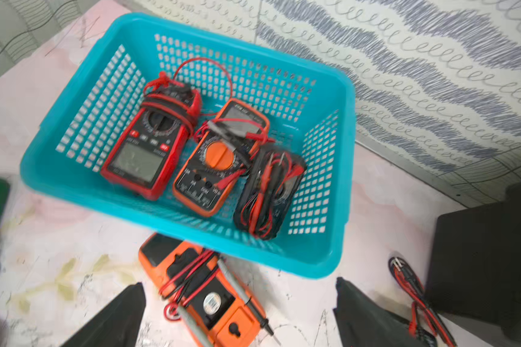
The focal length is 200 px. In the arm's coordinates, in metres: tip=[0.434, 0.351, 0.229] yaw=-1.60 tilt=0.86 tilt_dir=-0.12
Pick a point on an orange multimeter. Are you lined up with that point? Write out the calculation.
Orange multimeter: at (205, 181)
Spot straight below the gripper: (221, 277)
Gap right in the picture ≈ -0.027 m
Gap up in the picture ≈ 0.117 m
Picture right, in the arm's axes = (cos(yaw), sin(yaw)) = (cos(-1.60), sin(-1.60)) = (-0.029, -1.000)
Picture up, in the arm's axes = (-sin(yaw), cos(yaw)) = (1.000, -0.029)
Move = gap right · picture right + gap up · picture up = -0.027 · (-0.029, -1.000) + 0.117 · (1.000, -0.029) = (0.118, 0.024) m
Goal = tip + move = (0.434, 0.351) + (0.118, 0.024) = (0.552, 0.375) m
Distance to move = √(0.118² + 0.024²) = 0.120 m
Lined up (within 0.02 m)? 0.120 ≥ 0.02, so no
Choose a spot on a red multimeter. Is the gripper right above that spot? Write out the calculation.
Red multimeter: at (140, 163)
Spot straight below the gripper: (221, 277)
Gap right in the picture ≈ -0.117 m
Gap up in the picture ≈ 0.133 m
Picture right, in the arm's axes = (cos(yaw), sin(yaw)) = (cos(-1.60), sin(-1.60)) = (-0.029, -1.000)
Picture up, in the arm's axes = (-sin(yaw), cos(yaw)) = (1.000, -0.029)
Move = gap right · picture right + gap up · picture up = -0.117 · (-0.029, -1.000) + 0.133 · (1.000, -0.029) = (0.136, 0.113) m
Goal = tip + move = (0.434, 0.351) + (0.136, 0.113) = (0.570, 0.464) m
Distance to move = √(0.136² + 0.113²) = 0.177 m
Lined up (within 0.02 m)? 0.177 ≥ 0.02, so no
